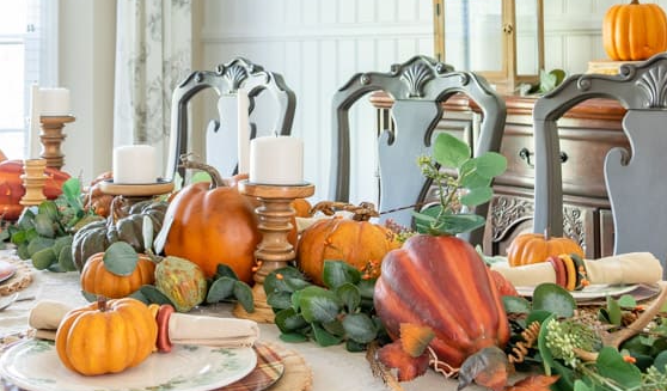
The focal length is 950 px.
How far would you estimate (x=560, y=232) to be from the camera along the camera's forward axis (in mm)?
1696

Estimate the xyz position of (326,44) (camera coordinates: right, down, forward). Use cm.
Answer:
(-3, -60, 379)

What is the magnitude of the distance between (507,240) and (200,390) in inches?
79.7

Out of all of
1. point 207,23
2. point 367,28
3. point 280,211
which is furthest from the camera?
point 207,23

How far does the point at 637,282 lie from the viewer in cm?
119

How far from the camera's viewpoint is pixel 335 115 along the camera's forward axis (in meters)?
2.21

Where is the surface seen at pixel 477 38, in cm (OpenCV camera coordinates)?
(45, -49, 297)

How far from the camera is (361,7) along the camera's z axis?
367cm

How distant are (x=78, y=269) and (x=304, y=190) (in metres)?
0.39

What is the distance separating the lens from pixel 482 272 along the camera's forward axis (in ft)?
2.86

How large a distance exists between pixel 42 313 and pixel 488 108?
1.16m

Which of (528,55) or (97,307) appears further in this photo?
(528,55)

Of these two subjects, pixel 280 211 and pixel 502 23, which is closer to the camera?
pixel 280 211

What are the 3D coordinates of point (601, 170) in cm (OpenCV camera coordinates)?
(67, -6, 242)

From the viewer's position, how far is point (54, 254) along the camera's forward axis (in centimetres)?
140

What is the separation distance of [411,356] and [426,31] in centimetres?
270

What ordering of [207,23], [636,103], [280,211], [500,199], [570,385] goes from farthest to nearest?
[207,23], [500,199], [636,103], [280,211], [570,385]

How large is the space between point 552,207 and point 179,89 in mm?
1297

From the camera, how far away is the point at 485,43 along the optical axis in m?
2.95

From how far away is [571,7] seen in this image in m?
3.03

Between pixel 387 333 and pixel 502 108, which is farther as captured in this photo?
pixel 502 108

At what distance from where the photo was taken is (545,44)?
3.10 meters

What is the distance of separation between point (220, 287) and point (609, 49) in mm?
1889
